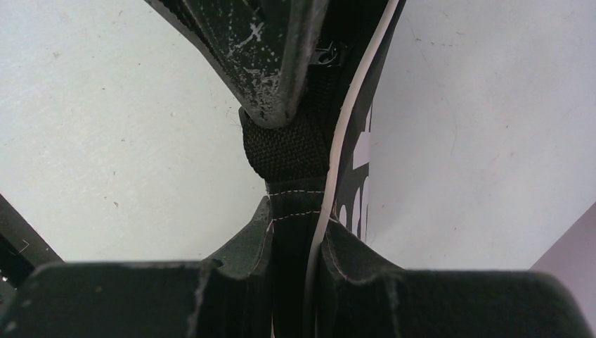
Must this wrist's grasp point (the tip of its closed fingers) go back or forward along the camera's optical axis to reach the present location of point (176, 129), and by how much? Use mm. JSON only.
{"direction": "forward", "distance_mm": 106}

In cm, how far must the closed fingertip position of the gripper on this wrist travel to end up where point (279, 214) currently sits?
5.7

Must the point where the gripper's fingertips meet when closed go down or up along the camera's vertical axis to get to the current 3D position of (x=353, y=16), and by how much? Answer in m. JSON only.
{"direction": "up", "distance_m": 0.065}

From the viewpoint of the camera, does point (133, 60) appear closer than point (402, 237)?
Yes

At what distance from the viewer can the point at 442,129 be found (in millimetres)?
354

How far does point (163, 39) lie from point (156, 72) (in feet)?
0.090

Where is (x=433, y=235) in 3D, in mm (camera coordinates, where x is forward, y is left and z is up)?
(366, -162, -80)

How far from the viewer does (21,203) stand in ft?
0.734

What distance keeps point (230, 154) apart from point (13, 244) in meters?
0.176

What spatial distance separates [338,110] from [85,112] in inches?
9.00

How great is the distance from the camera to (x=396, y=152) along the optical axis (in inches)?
13.20

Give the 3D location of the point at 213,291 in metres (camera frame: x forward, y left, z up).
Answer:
(0.037, 0.011, -0.015)

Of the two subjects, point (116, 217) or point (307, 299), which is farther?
point (116, 217)

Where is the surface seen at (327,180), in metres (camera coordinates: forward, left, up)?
(0.090, -0.008, -0.003)

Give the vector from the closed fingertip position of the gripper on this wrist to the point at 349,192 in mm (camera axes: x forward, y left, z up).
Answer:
(62, -36, 1)

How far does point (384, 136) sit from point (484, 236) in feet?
0.679

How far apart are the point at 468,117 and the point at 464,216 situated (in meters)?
0.123

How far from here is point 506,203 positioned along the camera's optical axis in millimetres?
404

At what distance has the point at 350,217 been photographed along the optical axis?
0.698ft

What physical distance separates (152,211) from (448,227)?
13.07 inches

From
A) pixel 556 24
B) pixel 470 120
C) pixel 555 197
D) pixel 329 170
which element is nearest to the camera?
pixel 329 170

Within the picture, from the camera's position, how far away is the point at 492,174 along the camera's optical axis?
1.277 ft

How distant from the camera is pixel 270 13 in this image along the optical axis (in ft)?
0.200

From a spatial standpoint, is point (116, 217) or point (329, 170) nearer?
point (329, 170)

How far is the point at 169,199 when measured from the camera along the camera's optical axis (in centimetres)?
25.9

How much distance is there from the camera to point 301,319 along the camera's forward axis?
0.318 feet

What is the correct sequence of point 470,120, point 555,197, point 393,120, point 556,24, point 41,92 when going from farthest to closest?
point 555,197 > point 556,24 > point 470,120 > point 393,120 > point 41,92
